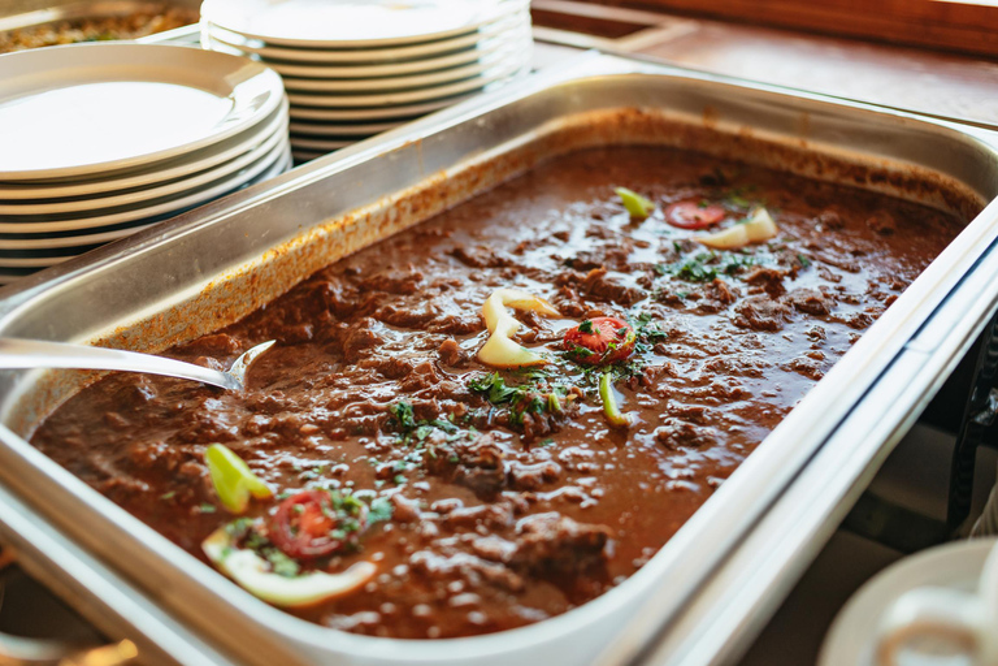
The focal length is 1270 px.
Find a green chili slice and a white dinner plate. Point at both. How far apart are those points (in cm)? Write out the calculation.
Green chili slice: at (233, 479), depth ≈ 66.1 cm
White dinner plate: at (363, 53), depth ≈ 92.2 cm
Difference in the image plane ≈ 28.2 cm
Depth difference = 92.2 - 66.1 = 26.1 cm
Total distance = √(difference in the image plane² + depth difference²) = √(28.2² + 26.1²) = 38.4 cm
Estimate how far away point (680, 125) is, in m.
1.075
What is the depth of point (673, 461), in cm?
70.0
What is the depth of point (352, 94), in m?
0.939
